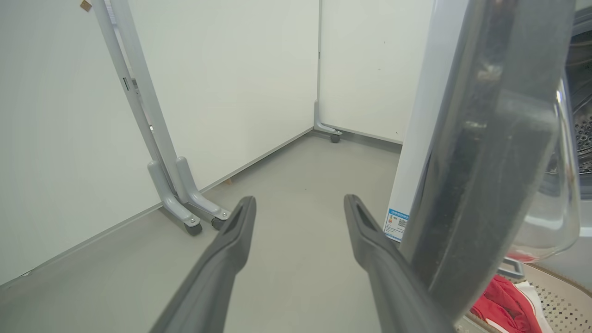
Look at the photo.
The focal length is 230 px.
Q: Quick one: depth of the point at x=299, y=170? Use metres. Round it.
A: ~1.01 metres
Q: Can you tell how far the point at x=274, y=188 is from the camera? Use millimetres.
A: ~896 millimetres
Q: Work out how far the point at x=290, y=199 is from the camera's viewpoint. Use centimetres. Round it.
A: ~85 centimetres
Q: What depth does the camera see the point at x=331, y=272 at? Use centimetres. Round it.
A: ~61 centimetres
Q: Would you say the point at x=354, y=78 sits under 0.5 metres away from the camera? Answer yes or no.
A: No
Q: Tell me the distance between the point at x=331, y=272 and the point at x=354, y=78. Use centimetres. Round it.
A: ~91 centimetres
